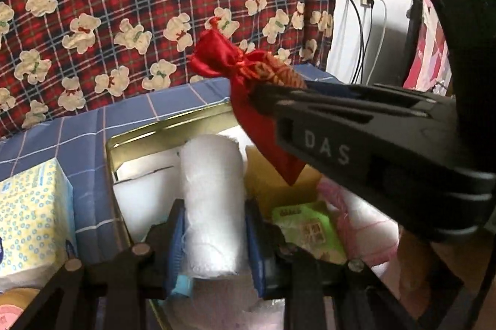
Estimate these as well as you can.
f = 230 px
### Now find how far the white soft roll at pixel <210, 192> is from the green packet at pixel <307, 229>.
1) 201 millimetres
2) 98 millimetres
2

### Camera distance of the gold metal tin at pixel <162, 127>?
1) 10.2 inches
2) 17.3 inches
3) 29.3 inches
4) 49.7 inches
1

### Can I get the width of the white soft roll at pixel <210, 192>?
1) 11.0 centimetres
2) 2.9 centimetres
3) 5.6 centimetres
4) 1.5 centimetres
2

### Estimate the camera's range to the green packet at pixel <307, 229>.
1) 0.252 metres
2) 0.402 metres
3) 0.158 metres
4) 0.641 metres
3

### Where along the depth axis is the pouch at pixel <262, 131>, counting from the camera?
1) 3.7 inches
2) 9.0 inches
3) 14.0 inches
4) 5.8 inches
4

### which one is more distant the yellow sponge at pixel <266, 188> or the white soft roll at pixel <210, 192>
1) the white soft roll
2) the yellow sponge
2

